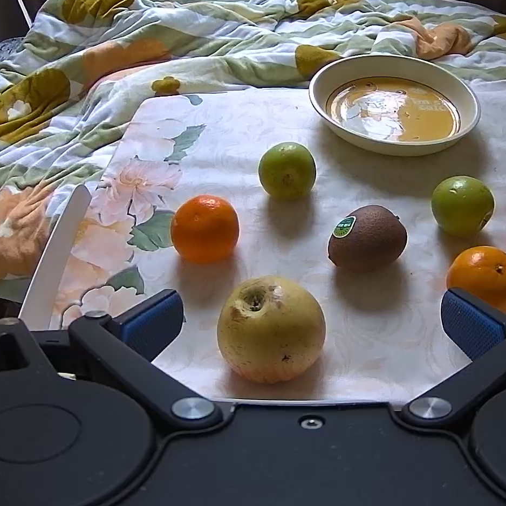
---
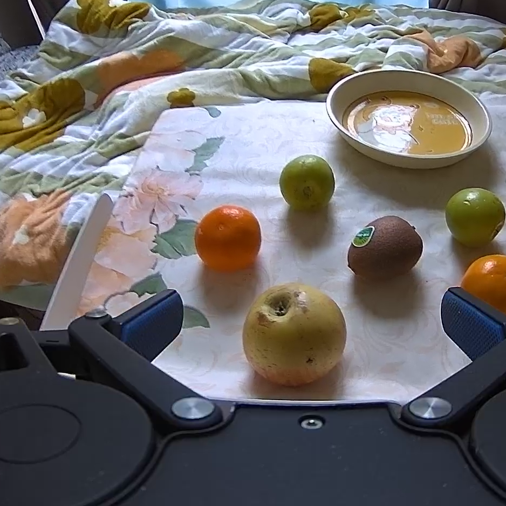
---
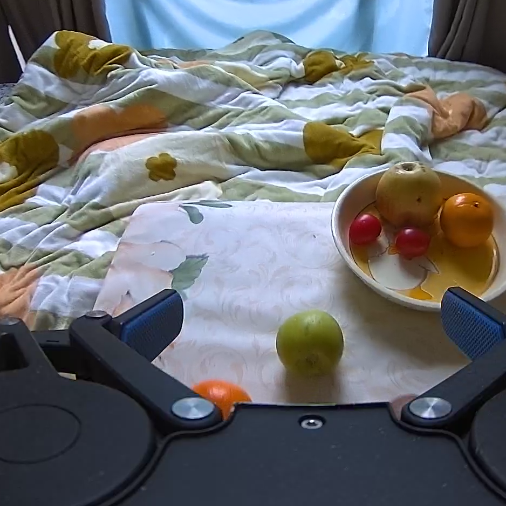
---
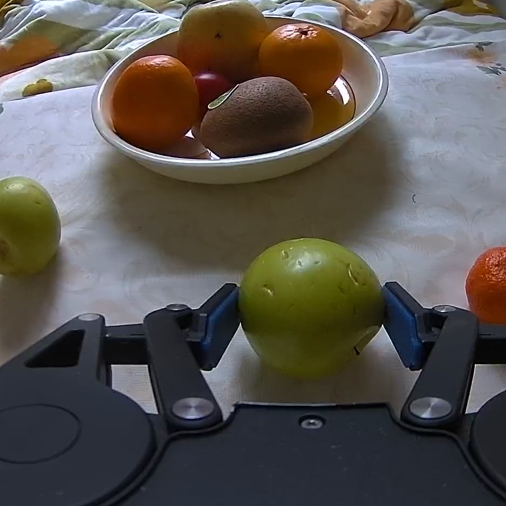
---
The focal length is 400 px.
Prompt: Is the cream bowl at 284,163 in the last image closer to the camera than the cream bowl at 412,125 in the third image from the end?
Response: Yes.

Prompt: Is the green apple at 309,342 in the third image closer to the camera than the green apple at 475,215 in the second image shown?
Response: Yes.

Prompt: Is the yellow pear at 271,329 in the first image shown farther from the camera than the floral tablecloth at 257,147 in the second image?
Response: No.

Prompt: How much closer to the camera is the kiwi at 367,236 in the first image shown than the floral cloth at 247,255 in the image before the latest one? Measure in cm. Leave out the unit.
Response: 9.9

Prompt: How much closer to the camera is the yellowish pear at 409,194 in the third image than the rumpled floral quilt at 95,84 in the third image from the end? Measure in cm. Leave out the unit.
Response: 50.6

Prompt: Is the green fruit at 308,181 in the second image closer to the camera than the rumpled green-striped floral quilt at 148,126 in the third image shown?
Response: Yes.

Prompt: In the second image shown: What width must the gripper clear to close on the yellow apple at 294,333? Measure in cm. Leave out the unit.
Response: 6.7

